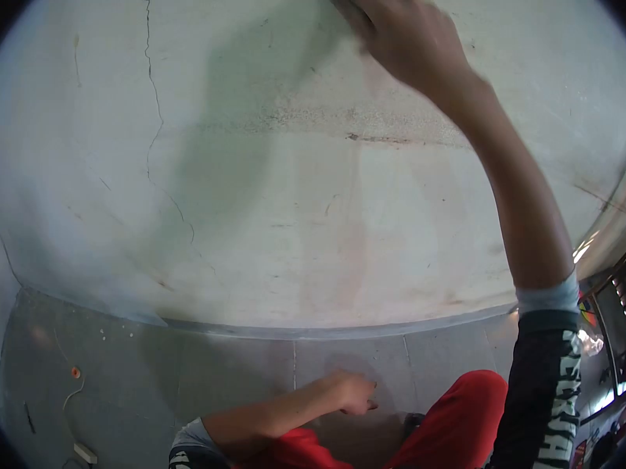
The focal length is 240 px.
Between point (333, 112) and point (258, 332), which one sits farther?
point (258, 332)

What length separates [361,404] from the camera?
0.301m

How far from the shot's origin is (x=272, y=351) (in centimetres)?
73.7

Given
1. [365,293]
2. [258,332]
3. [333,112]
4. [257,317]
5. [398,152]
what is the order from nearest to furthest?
[333,112], [398,152], [365,293], [257,317], [258,332]

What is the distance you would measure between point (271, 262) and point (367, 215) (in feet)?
0.679

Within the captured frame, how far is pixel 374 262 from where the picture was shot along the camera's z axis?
476 mm

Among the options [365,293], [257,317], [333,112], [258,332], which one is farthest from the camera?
[258,332]

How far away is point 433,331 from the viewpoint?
0.787 meters

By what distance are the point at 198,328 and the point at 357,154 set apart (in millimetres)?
778

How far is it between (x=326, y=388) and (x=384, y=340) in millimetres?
567

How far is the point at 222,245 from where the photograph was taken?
1.402ft

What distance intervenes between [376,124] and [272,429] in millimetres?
430

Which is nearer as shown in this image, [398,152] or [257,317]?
[398,152]

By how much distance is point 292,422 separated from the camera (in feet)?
0.848

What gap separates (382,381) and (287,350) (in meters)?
0.343

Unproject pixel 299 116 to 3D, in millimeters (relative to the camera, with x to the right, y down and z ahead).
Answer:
(-17, -141, 263)

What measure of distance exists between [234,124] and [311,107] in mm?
97

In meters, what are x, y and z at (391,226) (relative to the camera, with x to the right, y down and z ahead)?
(0.138, -0.013, 0.406)

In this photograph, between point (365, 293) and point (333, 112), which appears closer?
point (333, 112)

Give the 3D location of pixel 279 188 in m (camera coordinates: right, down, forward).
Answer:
(-0.048, -0.066, 0.341)

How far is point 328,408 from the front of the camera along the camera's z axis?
27.6 cm

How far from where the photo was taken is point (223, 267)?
475 mm

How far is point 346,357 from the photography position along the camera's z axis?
731 mm
